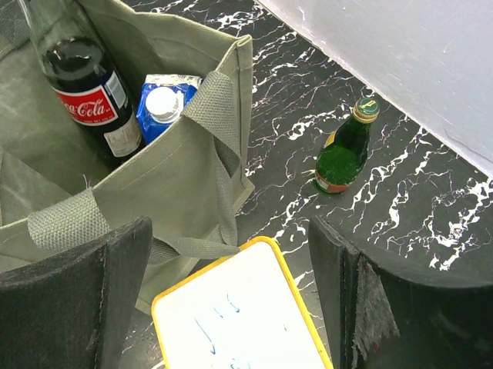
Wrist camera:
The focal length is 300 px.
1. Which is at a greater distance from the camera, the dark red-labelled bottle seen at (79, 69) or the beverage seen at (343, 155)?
The beverage lies farther out.
